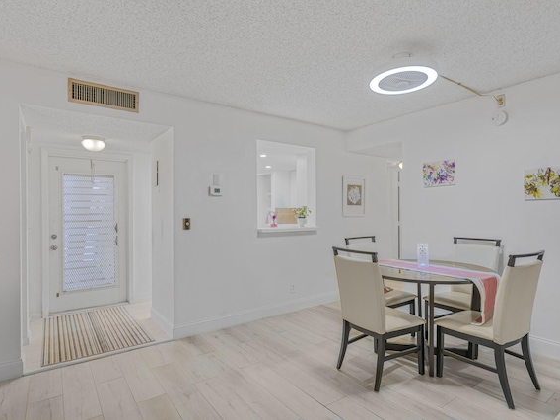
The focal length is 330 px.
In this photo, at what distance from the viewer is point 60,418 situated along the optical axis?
2025 mm

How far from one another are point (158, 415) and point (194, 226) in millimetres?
1762

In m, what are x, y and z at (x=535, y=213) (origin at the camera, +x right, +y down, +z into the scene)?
(2.27, 0.03, 2.92)

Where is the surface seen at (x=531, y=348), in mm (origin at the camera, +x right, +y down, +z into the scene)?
(2233, 1228, 2922)

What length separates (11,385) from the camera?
2.38 metres

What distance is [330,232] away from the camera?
4563mm

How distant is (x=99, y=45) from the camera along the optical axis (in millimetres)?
2295

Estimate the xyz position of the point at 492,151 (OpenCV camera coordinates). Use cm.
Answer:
(208, -58, 323)

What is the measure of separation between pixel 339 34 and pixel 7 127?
8.43ft

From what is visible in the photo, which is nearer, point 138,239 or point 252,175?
point 252,175

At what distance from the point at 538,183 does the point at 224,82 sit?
9.62 feet

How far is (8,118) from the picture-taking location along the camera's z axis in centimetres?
251

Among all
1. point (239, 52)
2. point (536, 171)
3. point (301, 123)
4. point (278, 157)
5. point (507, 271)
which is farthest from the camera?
point (278, 157)

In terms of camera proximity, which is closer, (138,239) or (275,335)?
(275,335)

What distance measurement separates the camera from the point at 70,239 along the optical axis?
166 inches

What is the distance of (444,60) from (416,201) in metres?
1.72

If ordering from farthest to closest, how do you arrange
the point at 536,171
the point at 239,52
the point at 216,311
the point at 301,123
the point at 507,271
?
the point at 301,123
the point at 216,311
the point at 536,171
the point at 239,52
the point at 507,271

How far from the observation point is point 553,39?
89.0 inches

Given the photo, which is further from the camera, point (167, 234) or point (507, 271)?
point (167, 234)

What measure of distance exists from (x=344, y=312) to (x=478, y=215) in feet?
6.02

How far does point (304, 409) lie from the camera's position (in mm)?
2097

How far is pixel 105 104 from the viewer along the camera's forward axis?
2913mm

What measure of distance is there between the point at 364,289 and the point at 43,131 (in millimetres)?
3599
